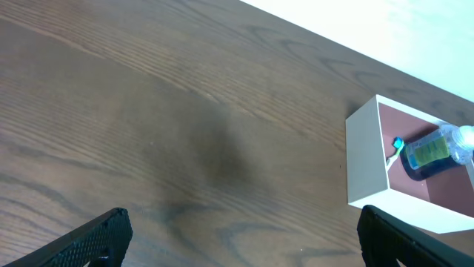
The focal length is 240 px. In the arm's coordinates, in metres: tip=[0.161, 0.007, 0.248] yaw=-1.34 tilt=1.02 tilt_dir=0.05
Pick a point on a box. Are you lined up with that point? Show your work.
Box: pixel (389, 193)
Where the gripper would land if lowered straight down: (180, 258)
Offset right in the image ≈ 0.286 m
Offset up in the image ≈ 0.087 m
Image right, in the arm's axes = (cos(yaw), sin(yaw)) = (cos(-1.34), sin(-1.34)) = (0.229, -0.973)
Image up, in the arm's axes = (-sin(yaw), cos(yaw)) = (0.973, 0.229)
Move = offset right × image right + offset up × image up = 0.286 × (0.229, -0.973) + 0.087 × (0.973, 0.229) = (0.150, -0.258) m
New position = tip + move = (0.161, 0.007) + (0.150, -0.258) = (0.311, -0.251) m
Distance to move = √(0.150² + (-0.258)²) = 0.298 m
Lined up (within 0.02 m)? 0.298 ≥ 0.02, so no
